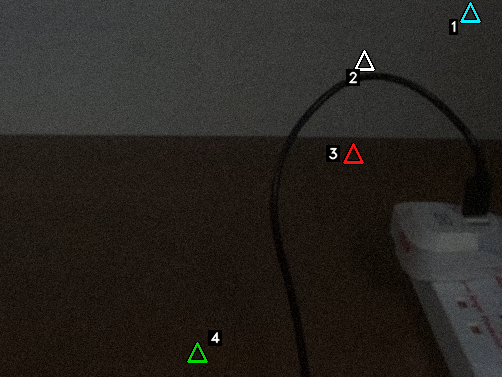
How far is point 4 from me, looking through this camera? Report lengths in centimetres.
33.3 centimeters
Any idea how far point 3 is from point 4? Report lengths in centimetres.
32.4 centimeters
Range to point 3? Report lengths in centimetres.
59.2 centimeters
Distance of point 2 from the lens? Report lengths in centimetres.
58.9 centimeters
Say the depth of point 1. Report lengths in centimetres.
57.1 centimeters
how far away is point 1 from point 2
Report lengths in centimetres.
11.0 centimeters
